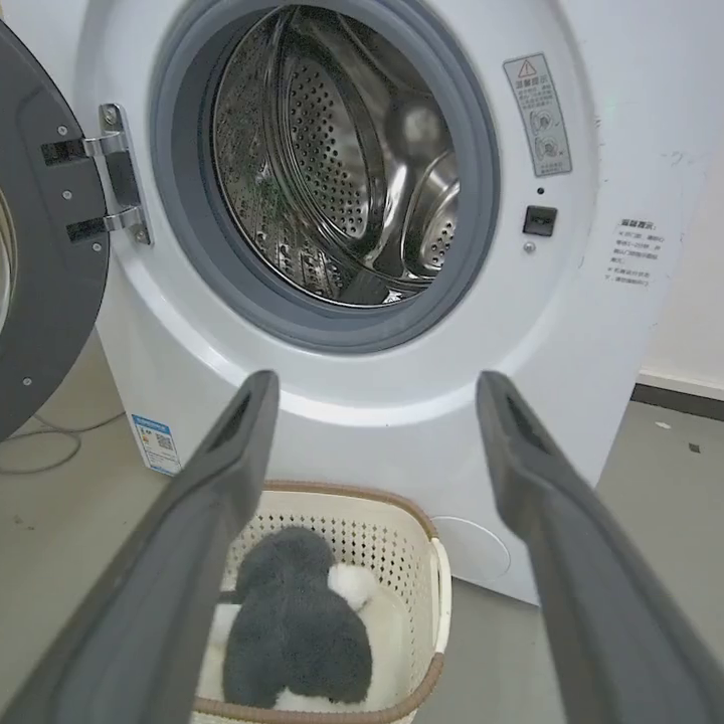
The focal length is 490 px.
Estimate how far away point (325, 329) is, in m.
0.516
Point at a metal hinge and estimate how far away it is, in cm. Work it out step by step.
Position in the image: (109, 147)
Opposite edges: (99, 115), (124, 229)
Size in pixels = √((124 − 99)² + (229 − 115)²) = 117 px
Actual size ≈ 11.1 cm
Distance = focal length × actual size / size in pixels = 490 × 11.1 / 117 = 46.5 cm
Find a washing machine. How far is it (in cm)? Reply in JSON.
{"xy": [350, 194], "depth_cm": 83.0}
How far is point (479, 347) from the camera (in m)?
0.450
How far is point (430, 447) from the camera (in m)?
0.513
